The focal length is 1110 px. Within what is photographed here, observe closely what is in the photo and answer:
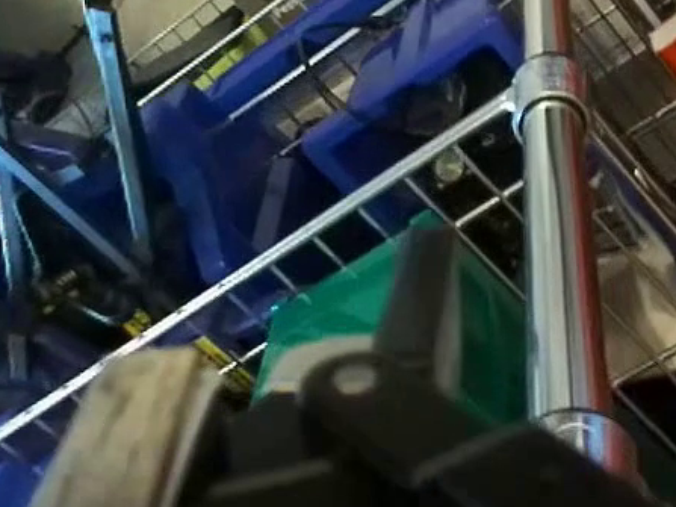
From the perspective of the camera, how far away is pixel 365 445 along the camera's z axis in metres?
0.11

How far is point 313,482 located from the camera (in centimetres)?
11.5

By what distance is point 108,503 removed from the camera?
10.3cm

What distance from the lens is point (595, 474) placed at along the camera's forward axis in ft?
0.30

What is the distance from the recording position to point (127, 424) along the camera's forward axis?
0.11 m

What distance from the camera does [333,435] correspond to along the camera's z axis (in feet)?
0.37

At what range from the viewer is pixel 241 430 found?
121 millimetres

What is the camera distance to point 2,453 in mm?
675

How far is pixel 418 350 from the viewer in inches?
4.98
